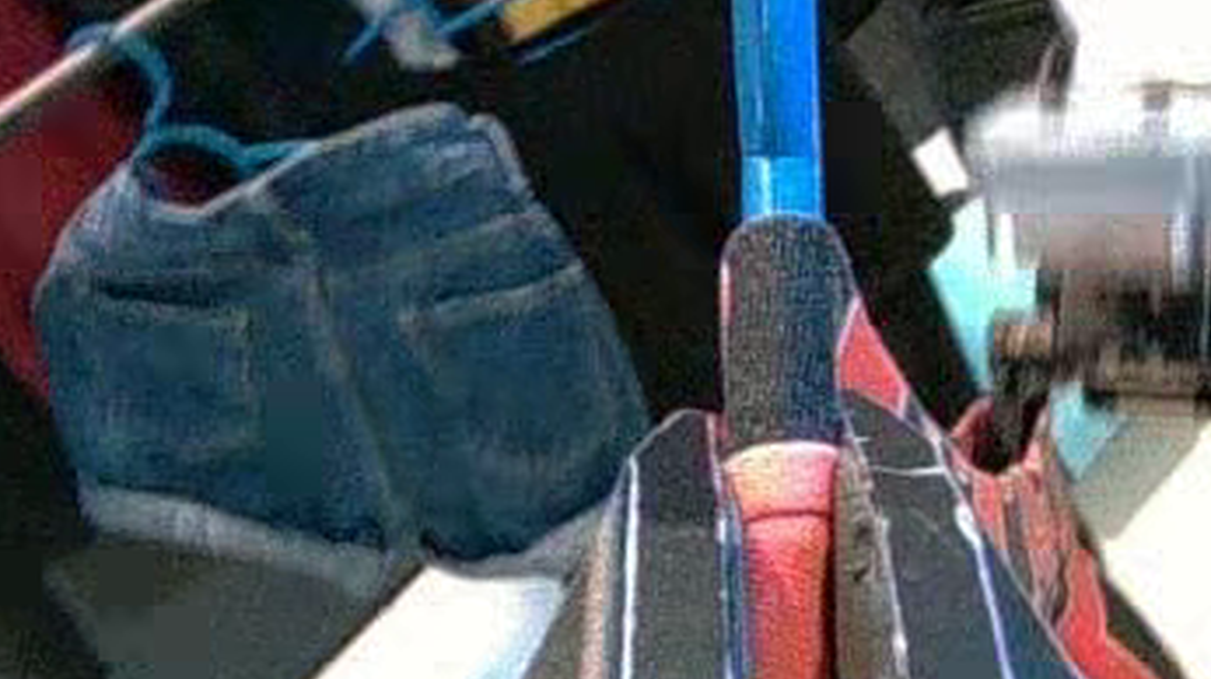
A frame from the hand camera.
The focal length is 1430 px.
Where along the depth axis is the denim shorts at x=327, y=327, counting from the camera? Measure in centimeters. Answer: 83.7
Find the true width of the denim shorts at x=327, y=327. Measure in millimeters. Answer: 346
